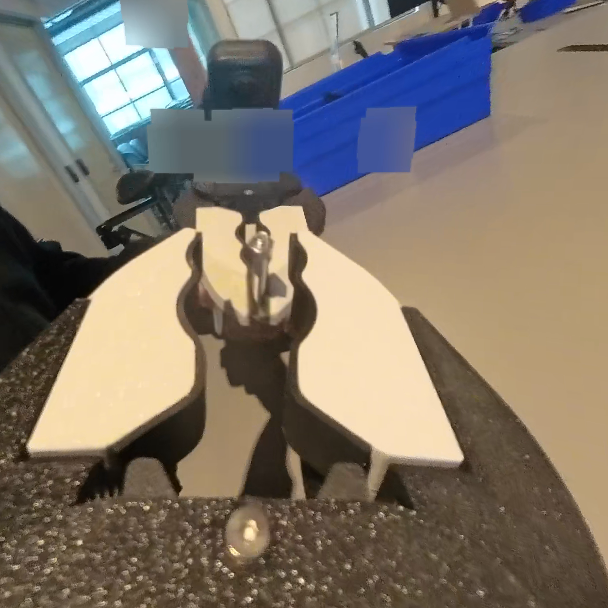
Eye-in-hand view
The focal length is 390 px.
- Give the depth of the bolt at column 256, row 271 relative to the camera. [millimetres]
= 158
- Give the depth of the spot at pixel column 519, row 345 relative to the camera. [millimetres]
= 235
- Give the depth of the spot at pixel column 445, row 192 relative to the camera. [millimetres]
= 391
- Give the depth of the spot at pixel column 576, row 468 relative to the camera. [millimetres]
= 183
